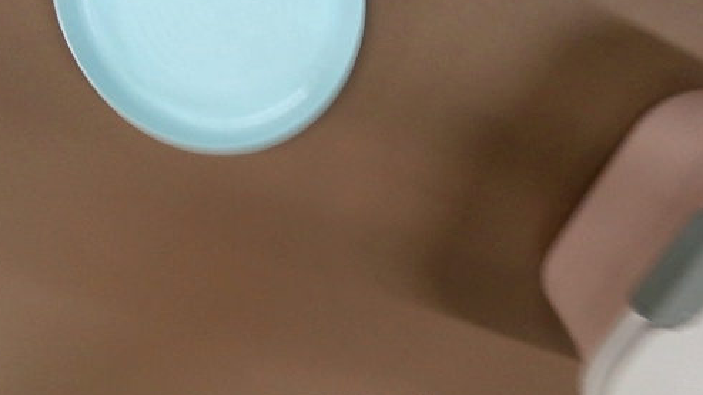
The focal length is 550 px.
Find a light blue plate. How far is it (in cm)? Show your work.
Location: (213, 24)
Endpoints: (63, 32), (361, 32)
Size in pixels = 361 − 63 = 298 px
Physical size ≈ 18.4 cm
Depth = focal length × physical size / size in pixels = 550 × 18.4 / 298 = 34.0 cm
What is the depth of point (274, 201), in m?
0.418
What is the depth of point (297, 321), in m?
0.471
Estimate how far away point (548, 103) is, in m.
0.399
